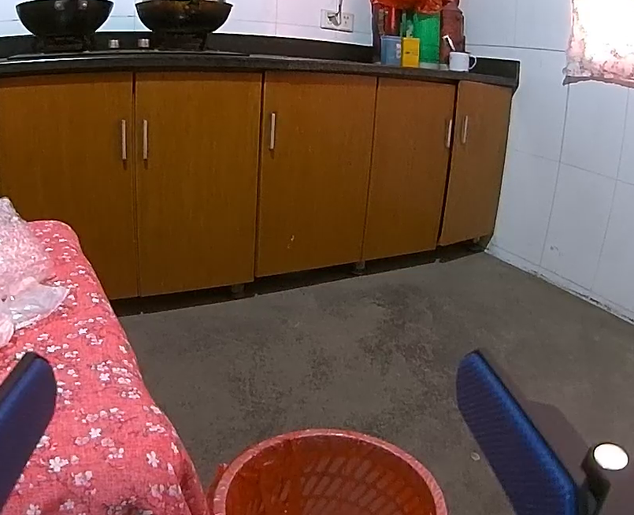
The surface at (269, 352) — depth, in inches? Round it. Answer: 52 inches
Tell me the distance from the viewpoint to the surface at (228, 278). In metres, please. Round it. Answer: 1.52 metres
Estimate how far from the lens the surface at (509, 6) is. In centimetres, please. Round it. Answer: 180 centimetres
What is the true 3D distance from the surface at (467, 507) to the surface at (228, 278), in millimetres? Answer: 997 millimetres
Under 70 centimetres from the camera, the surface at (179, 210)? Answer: nope
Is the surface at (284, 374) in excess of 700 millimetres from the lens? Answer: yep
